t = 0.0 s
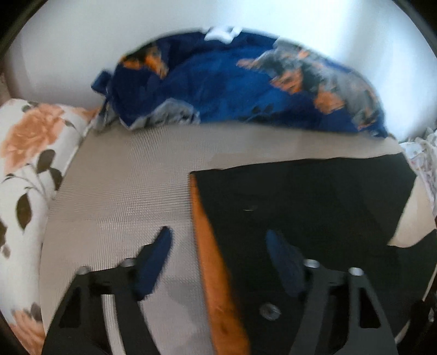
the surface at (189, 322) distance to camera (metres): 0.127
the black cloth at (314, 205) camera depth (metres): 0.195
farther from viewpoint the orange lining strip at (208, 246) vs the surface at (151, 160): surface at (151, 160)
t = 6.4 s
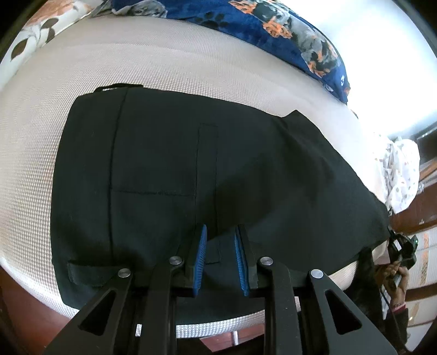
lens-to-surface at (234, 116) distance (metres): 0.165
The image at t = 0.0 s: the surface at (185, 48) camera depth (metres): 0.242
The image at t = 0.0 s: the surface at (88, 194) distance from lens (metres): 0.193
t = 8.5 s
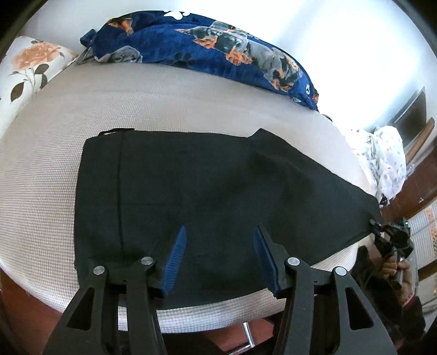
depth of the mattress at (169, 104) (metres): 0.269
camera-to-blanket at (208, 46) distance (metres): 0.339
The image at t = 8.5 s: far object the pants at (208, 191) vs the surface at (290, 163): surface at (290, 163)
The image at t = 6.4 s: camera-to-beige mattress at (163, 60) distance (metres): 0.178
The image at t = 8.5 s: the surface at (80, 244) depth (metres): 0.094
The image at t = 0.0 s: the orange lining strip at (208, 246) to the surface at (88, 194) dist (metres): 0.191
